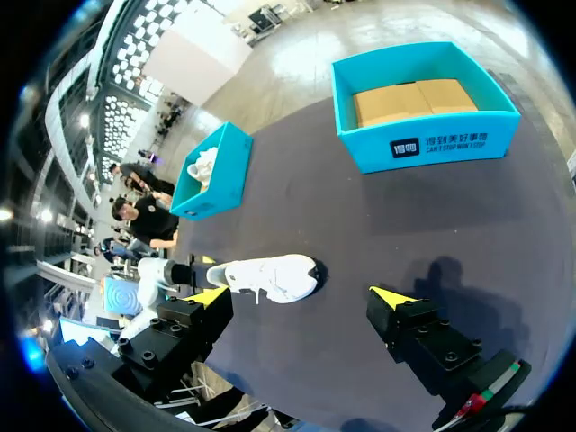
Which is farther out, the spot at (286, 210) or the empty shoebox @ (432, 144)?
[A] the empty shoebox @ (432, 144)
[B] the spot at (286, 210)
[B]
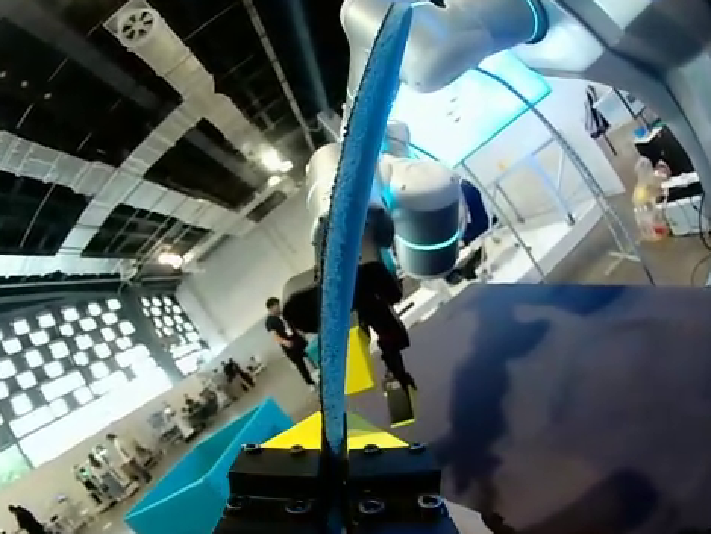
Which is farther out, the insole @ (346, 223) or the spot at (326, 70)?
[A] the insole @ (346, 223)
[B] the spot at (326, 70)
[B]
